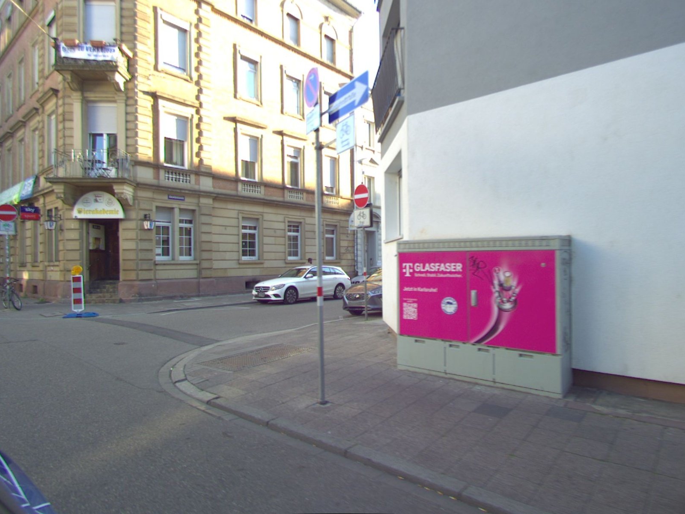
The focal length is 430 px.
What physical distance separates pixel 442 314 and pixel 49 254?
61.4ft

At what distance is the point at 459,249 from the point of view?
500 cm

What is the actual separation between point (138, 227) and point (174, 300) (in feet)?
10.3

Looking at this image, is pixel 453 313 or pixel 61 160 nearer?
pixel 453 313

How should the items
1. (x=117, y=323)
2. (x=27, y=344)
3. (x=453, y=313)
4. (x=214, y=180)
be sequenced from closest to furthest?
(x=453, y=313) < (x=27, y=344) < (x=117, y=323) < (x=214, y=180)

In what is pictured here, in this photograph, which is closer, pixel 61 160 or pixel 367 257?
pixel 61 160

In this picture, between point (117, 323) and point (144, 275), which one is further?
point (144, 275)

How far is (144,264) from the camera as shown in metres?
16.6

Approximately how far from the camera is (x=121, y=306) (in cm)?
1567

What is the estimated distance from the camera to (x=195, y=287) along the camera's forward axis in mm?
18153

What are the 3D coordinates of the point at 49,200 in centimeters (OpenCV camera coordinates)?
(-1208, -226, 1768)

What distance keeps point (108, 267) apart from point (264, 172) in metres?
8.15

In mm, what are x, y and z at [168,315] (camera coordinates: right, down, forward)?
(-5497, 1802, 13606)

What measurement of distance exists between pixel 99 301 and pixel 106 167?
5056 mm

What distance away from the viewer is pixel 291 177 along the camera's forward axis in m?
23.1

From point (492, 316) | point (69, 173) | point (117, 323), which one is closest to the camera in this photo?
point (492, 316)

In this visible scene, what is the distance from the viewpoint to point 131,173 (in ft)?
54.0

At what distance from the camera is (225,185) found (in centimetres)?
1956

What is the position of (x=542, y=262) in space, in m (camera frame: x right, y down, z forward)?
(2.08, 0.05, 4.43)

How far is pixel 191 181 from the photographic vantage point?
1812 centimetres

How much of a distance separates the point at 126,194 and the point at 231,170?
503 centimetres

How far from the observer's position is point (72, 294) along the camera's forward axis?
13125mm

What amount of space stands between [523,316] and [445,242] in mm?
1214
